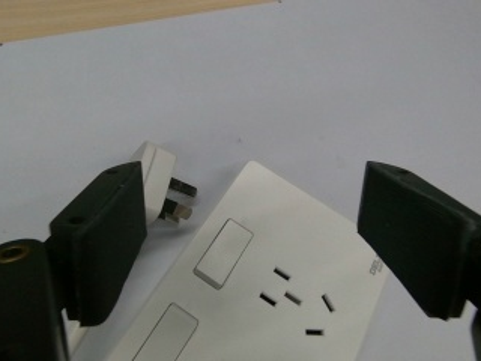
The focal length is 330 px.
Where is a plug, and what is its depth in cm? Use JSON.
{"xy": [157, 160], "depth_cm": 15.0}
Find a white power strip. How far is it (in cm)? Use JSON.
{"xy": [265, 295], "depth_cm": 14.0}
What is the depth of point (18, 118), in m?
0.185
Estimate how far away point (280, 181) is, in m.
0.164
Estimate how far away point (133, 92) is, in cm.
20.3
